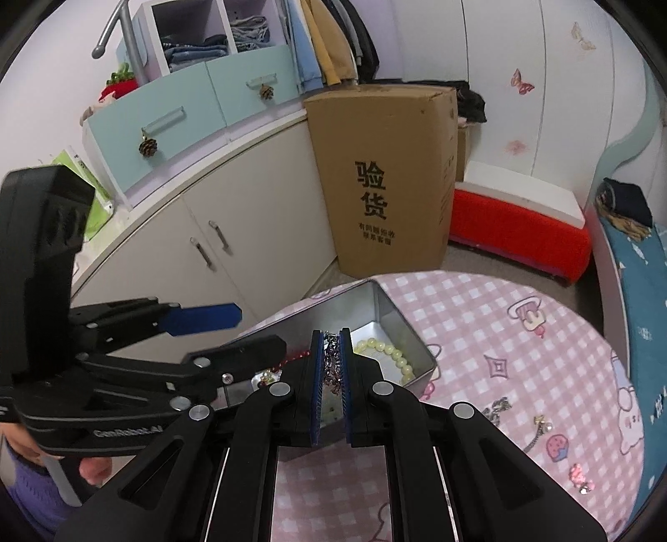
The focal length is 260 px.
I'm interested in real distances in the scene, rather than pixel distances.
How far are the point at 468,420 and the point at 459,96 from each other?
113.0 centimetres

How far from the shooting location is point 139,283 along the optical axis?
49.9cm

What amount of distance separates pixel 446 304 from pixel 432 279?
0.04 m

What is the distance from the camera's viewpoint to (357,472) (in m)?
0.16

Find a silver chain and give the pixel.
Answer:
[332,363]

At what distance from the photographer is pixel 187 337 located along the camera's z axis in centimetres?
66.2

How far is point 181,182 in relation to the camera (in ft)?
1.73

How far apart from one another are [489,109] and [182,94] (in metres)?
1.30

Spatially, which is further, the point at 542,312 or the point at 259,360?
the point at 542,312

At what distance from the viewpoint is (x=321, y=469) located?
17.0 cm

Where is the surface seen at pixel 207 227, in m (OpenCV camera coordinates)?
(-0.324, -0.134, 0.628)

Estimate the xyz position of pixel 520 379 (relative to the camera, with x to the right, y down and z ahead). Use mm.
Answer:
(180, 96, 179)

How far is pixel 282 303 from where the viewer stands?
102.0 centimetres

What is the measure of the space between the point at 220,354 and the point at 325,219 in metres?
1.01

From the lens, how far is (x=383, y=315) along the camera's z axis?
0.748 ft

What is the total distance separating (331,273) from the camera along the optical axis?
1276 mm

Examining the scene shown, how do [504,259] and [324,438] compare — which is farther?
[504,259]

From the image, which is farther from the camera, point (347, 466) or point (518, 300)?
point (518, 300)
